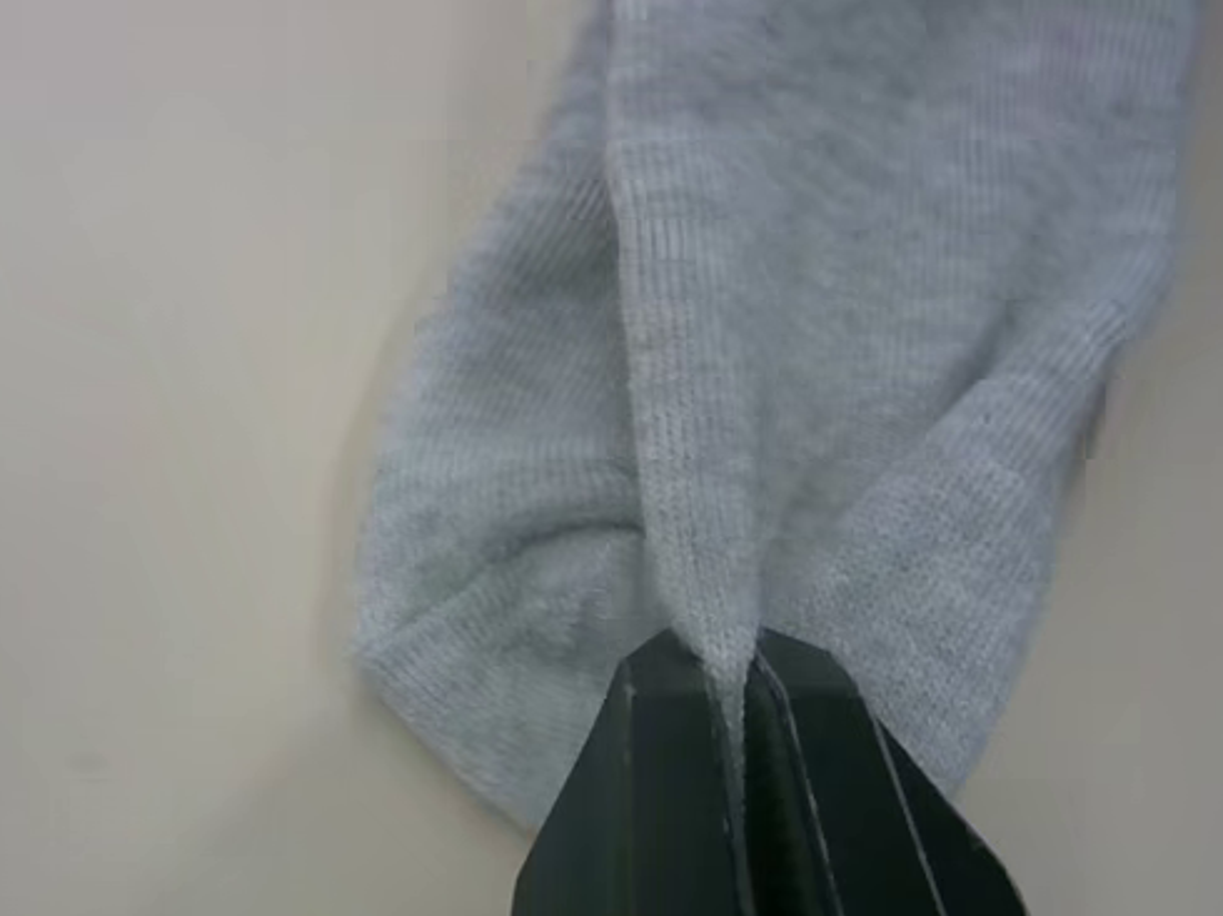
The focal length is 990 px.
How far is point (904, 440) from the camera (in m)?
0.105
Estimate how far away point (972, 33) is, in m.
0.112
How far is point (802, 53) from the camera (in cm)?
10.5
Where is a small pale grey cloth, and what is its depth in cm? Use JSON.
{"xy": [764, 355], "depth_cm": 10.2}
